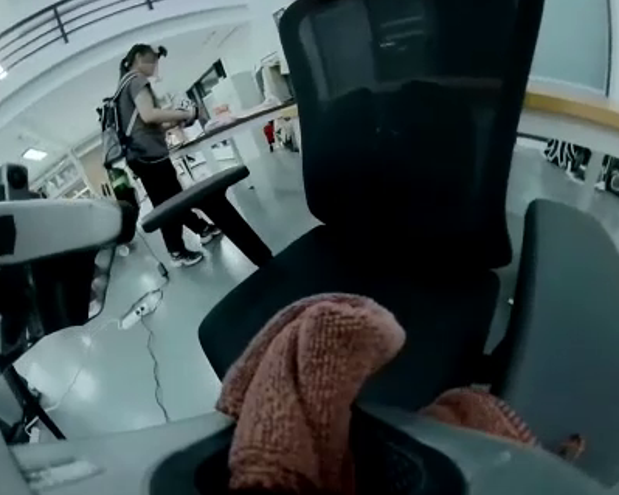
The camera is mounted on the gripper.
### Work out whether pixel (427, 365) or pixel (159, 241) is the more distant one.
Pixel (159, 241)

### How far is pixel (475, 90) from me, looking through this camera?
28.0 cm

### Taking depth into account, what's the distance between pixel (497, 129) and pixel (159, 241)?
284.6 cm

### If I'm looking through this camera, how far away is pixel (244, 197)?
252.2 cm

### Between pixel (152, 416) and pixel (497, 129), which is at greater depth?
Pixel (152, 416)

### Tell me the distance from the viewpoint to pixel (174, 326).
118.7 cm

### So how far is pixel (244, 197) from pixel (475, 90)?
245.0 cm

